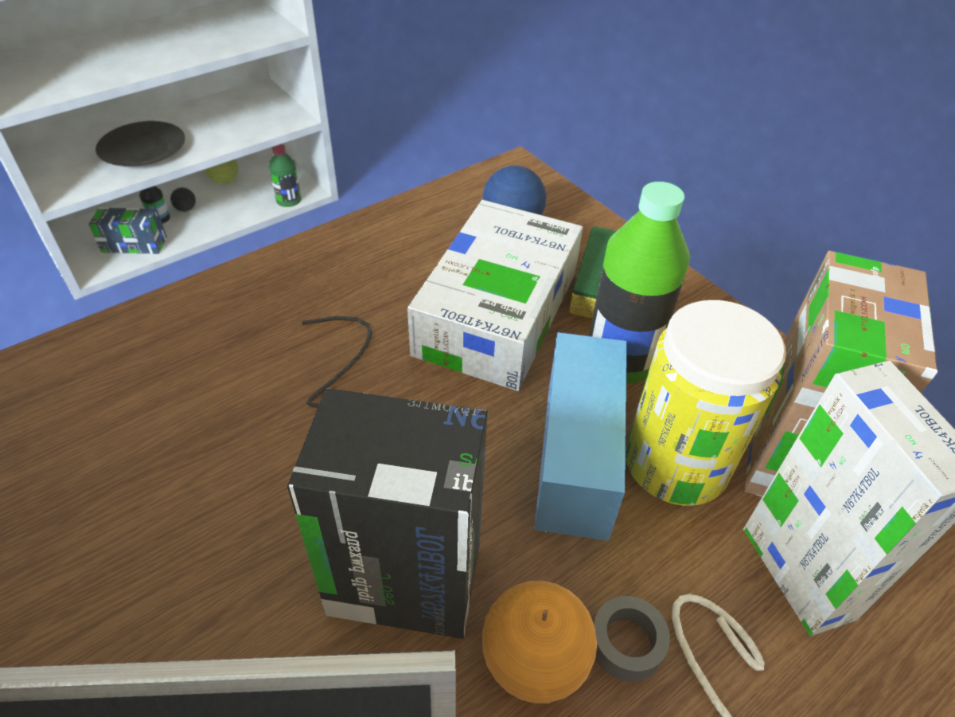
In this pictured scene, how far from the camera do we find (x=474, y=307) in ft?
1.988

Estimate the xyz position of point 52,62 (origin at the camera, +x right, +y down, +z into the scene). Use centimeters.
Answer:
(-82.2, -57.1, 140.3)

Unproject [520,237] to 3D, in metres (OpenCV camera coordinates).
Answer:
(0.040, -0.111, 0.671)

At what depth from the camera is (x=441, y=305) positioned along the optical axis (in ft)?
1.990

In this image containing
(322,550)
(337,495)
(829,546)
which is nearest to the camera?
(337,495)

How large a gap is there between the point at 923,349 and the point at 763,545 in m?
0.172

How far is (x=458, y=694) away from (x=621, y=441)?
19.8 cm

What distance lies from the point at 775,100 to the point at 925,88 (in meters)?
0.523

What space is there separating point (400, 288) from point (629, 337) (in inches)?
9.30

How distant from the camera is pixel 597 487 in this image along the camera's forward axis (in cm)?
48.5

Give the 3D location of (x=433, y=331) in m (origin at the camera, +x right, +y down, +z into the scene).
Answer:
(-0.037, -0.023, 0.612)

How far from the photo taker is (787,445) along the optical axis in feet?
1.680

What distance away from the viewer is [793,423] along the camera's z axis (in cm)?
49.5

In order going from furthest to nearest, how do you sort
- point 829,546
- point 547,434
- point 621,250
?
point 621,250
point 547,434
point 829,546

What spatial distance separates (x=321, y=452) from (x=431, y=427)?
0.196ft

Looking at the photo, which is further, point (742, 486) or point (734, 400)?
point (742, 486)

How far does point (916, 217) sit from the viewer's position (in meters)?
1.844

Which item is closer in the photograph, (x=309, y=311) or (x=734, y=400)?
(x=734, y=400)

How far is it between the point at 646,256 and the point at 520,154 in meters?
0.384

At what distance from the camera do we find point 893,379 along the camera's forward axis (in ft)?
1.340

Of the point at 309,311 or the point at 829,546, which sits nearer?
the point at 829,546

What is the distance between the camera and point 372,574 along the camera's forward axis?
43.0cm

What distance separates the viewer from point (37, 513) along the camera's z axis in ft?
1.750
